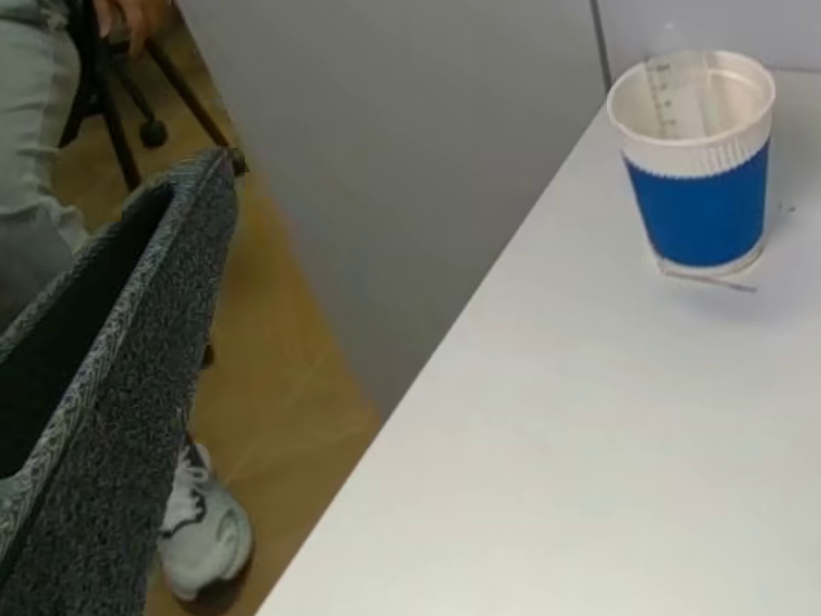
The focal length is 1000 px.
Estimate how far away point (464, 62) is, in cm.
79.5
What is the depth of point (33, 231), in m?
1.200
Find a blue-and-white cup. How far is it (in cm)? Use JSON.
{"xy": [698, 176], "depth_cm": 46.1}
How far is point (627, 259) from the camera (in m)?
0.542
